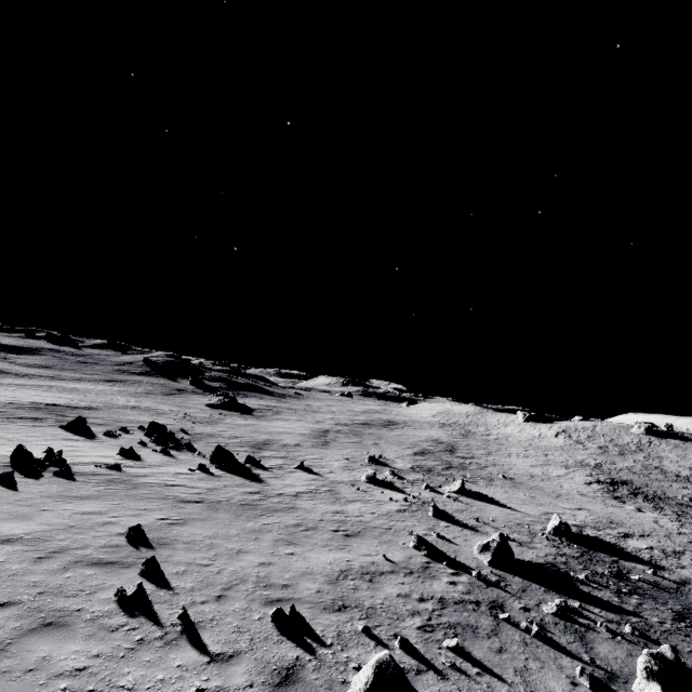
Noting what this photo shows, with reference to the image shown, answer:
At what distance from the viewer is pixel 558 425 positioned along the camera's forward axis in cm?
7444

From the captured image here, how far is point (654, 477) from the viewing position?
144 ft

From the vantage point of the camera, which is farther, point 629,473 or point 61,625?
point 629,473

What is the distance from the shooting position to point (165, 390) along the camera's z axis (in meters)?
74.6

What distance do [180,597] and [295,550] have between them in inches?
185

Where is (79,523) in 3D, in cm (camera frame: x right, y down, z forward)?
(-782, 522, 1016)

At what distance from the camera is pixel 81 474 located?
15.7 metres

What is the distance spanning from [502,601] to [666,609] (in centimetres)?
743

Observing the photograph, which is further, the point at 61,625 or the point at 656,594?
the point at 656,594

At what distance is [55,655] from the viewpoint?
5258 mm

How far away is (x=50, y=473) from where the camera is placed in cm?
1503

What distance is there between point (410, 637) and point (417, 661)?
82cm

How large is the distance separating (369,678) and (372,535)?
34.4 ft

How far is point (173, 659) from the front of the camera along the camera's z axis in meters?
5.73

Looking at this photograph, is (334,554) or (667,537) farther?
(667,537)

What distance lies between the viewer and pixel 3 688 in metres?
4.55

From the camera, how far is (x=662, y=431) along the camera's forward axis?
66.2 m

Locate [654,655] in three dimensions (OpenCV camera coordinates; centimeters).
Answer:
(741, 744, 830)

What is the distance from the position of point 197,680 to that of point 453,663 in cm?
525

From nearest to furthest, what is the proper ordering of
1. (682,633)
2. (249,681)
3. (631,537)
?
(249,681), (682,633), (631,537)

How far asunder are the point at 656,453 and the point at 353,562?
6793 centimetres

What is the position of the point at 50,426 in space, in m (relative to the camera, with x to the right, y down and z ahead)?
(-23.48, 6.40, 27.47)

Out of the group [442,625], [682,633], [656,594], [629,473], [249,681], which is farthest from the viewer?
[629,473]
